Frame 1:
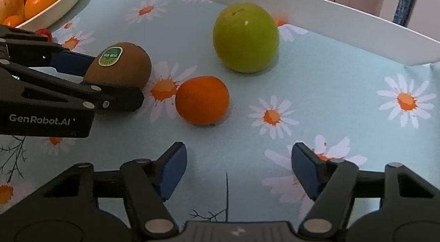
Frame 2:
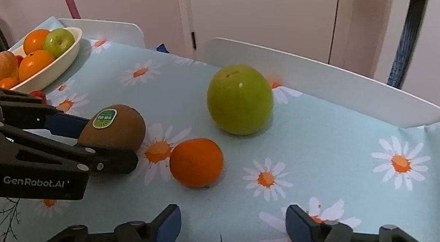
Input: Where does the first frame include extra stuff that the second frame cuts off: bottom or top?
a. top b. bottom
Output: b
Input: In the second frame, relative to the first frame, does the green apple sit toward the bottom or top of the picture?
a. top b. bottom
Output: b
